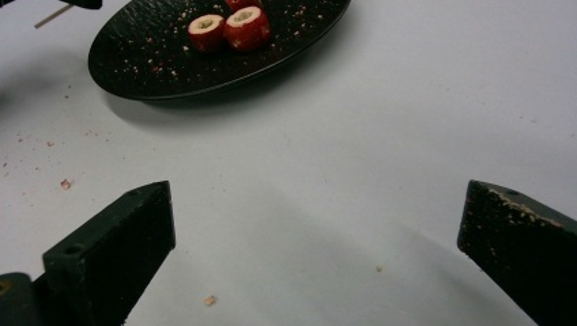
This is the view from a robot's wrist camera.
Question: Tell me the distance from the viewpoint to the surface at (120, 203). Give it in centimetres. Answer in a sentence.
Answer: The depth is 7.5 centimeters.

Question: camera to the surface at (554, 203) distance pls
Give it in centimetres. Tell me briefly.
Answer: Close to 11.5 centimeters.

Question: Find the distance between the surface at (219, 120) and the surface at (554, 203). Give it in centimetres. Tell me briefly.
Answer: Somewhere around 16.8 centimeters.

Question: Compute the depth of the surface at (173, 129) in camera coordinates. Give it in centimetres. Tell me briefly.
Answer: Depth: 18.9 centimeters.

